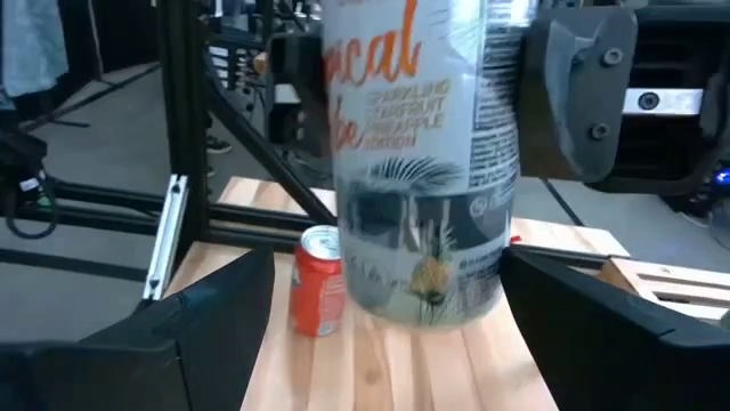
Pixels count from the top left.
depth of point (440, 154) 0.092 m
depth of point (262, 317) 0.095 m
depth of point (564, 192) 2.706 m
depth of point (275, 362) 0.392 m
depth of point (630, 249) 2.189 m
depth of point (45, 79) 2.243 m
